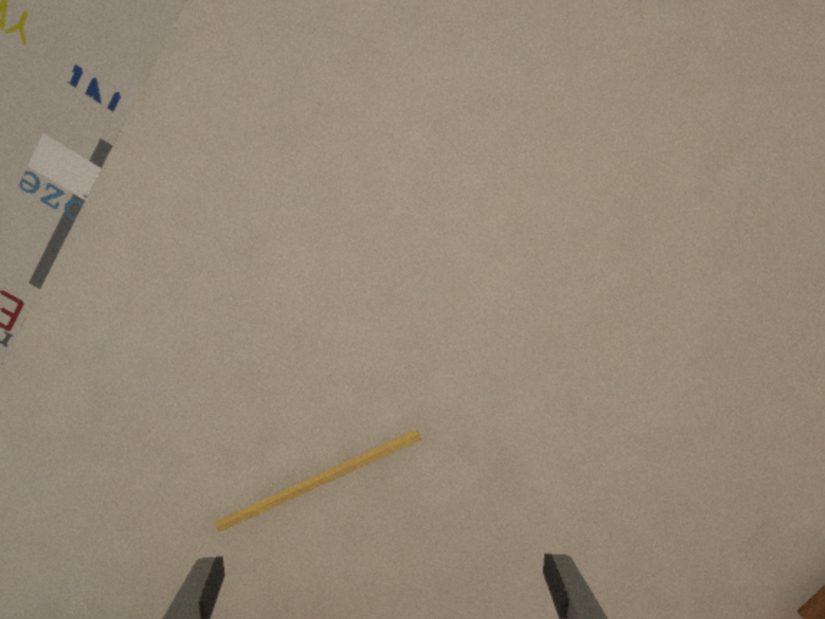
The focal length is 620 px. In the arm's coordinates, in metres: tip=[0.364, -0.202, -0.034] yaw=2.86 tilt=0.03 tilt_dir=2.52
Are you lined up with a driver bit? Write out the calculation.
Driver bit: pixel (318, 480)
Spot straight below the gripper: (378, 471)
Error right in the image ≈ -0.019 m
Error up in the image ≈ 0.000 m
Image right, in the arm's axes = (cos(yaw), sin(yaw)) = (cos(2.86), sin(2.86)) = (-0.961, 0.278)
Image up, in the arm's axes = (-sin(yaw), cos(yaw)) = (-0.278, -0.961)
Move = error right · image right + error up · image up = -0.019 · (-0.961, 0.278) + 0.000 · (-0.278, -0.961) = (0.018, -0.005) m
New position = tip + move = (0.364, -0.202) + (0.018, -0.005) = (0.382, -0.207) m
Distance to move = √(0.018² + (-0.005)²) = 0.019 m
Lined up (within 0.02 m)? 0.019 < 0.02, so yes
